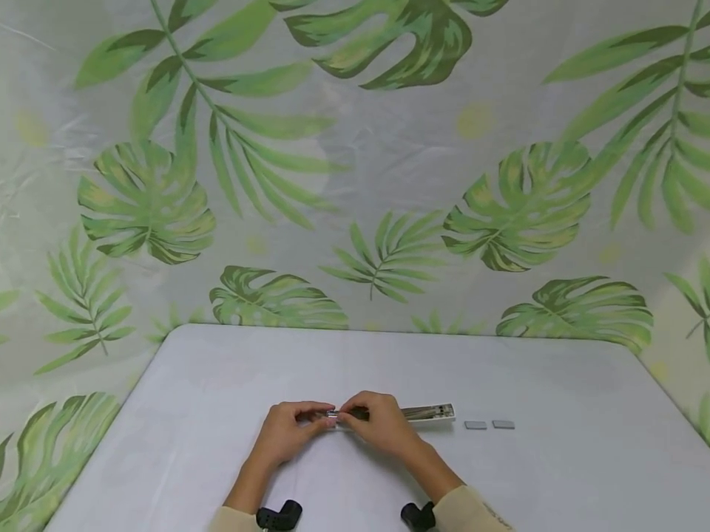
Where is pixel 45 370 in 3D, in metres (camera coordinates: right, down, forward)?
(-0.403, 0.151, 0.440)

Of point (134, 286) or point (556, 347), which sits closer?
point (134, 286)

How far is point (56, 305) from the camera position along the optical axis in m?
0.461

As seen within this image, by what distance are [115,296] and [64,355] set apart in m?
0.142

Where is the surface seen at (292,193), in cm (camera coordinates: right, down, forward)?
(-10.2, -13.0, 57.2)

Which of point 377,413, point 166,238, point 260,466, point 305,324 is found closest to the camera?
point 260,466

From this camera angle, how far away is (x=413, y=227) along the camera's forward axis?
608 millimetres

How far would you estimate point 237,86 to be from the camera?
48.7cm

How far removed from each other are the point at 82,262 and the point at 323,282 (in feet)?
1.300

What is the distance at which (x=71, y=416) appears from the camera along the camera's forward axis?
0.482 meters

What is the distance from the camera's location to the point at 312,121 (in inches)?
19.51

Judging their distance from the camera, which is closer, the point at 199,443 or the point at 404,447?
the point at 404,447

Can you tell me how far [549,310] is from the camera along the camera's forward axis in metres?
0.753

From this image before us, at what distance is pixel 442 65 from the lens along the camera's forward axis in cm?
44.9

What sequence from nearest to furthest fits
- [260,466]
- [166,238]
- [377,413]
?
[260,466] → [377,413] → [166,238]

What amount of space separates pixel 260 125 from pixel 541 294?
24.05 inches

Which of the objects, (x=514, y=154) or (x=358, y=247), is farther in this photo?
(x=358, y=247)

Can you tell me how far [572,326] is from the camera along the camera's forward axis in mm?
784

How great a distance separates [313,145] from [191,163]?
0.200 metres

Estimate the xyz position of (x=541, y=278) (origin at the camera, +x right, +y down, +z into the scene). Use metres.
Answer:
(0.344, 0.027, 0.688)

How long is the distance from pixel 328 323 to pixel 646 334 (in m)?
0.635

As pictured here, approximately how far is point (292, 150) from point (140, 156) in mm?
231

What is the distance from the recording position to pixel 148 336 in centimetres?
70.2
